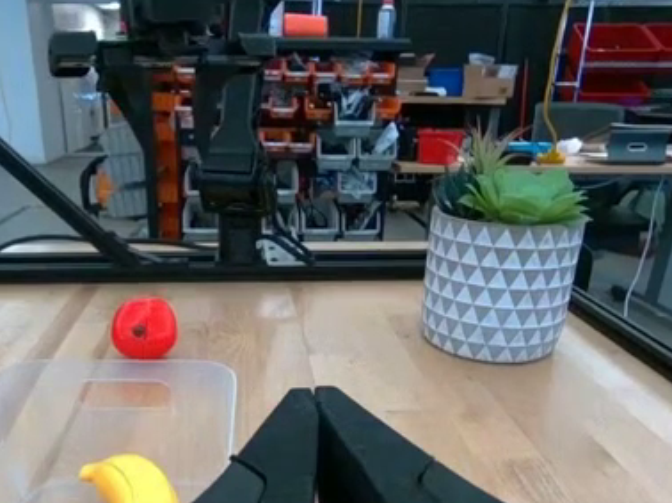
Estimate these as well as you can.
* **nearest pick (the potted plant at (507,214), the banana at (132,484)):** banana
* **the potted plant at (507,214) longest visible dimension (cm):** 16.8
